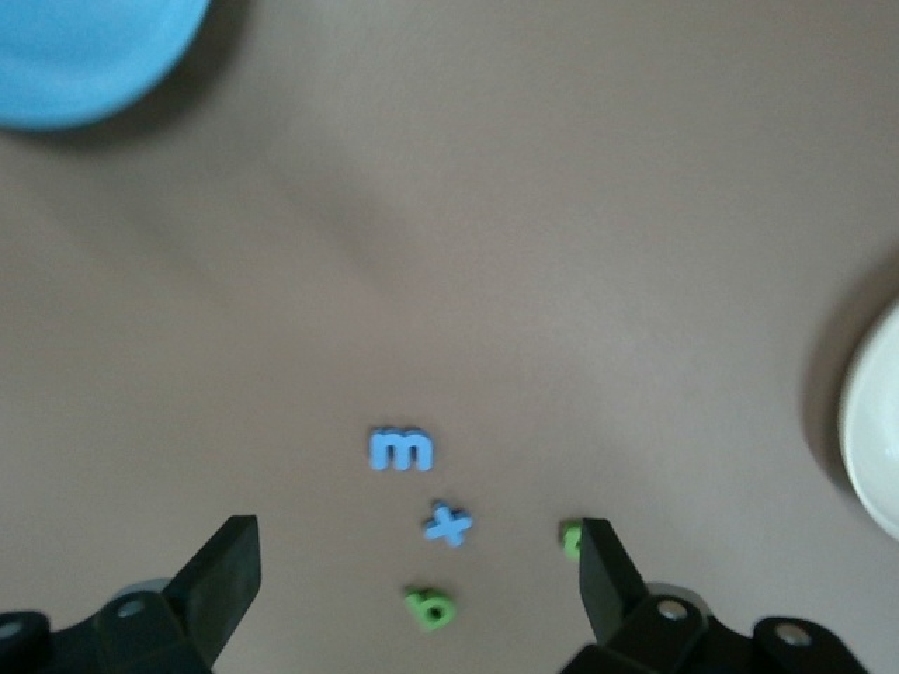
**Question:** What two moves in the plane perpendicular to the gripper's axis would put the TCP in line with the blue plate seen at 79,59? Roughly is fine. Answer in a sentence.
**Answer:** To center the blue plate seen at 79,59 on the tool axis, the gripper moves 17 centimetres to the left and 19 centimetres up.

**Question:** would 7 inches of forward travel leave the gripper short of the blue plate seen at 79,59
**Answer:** no

